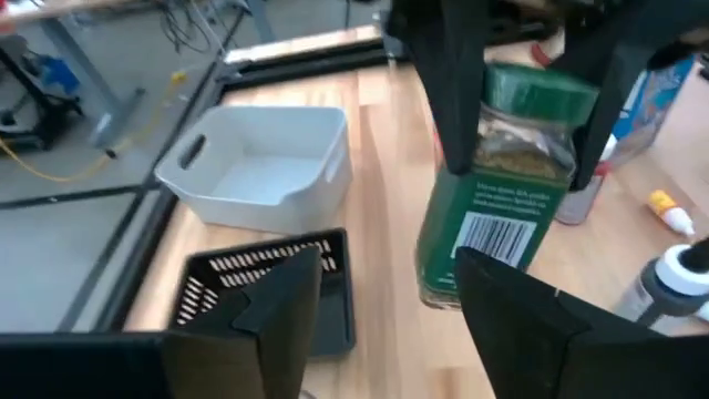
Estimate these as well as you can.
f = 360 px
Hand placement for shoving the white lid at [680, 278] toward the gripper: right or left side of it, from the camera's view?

right

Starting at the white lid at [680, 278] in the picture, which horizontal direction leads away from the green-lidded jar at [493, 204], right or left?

right

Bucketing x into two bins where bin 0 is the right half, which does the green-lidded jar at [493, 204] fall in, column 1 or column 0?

column 0

